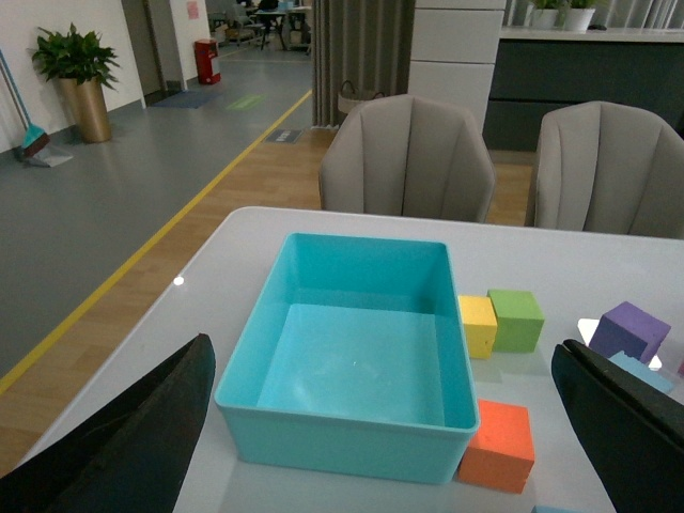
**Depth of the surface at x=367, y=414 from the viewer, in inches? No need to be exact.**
19 inches

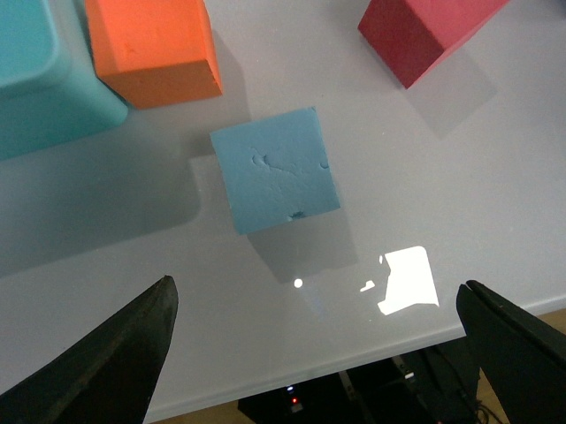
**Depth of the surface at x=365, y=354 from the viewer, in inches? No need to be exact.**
10 inches

